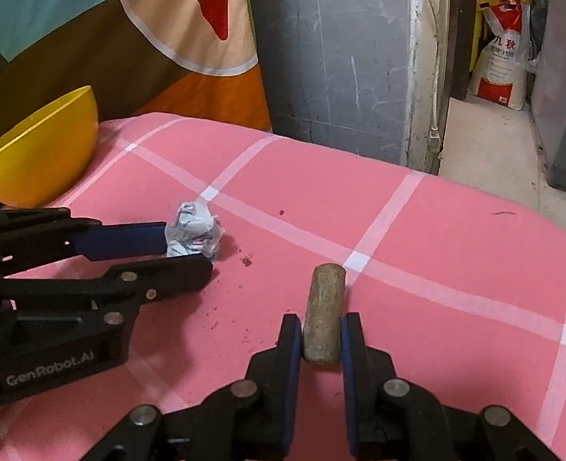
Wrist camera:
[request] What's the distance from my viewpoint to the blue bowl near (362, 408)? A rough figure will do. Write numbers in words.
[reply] Not in the image.
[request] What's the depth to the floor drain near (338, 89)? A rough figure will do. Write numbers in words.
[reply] Not found.
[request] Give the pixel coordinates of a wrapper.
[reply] (193, 230)
